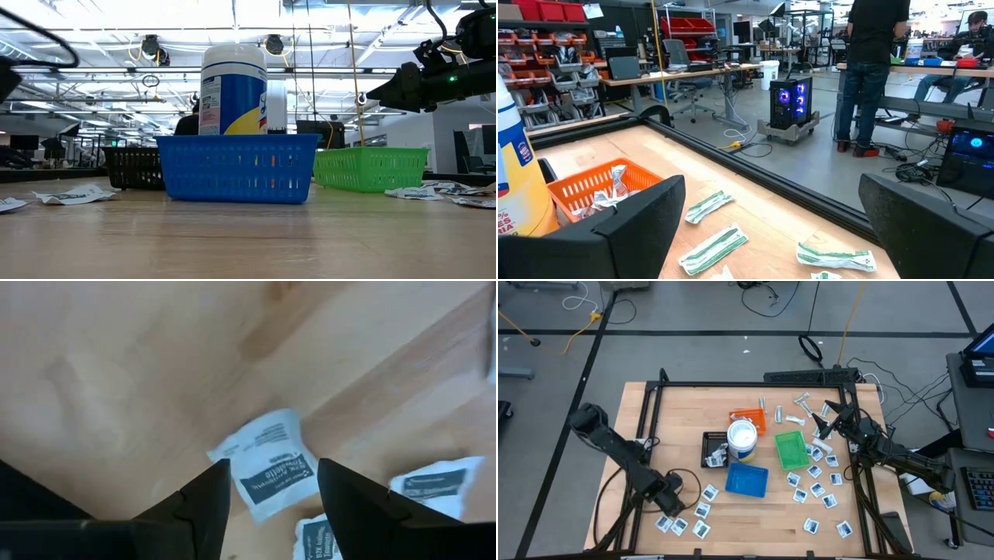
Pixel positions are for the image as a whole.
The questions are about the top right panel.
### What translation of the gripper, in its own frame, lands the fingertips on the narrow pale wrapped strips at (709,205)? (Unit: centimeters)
6.9 centimeters left / 17.4 centimeters down / 22.9 centimeters forward.

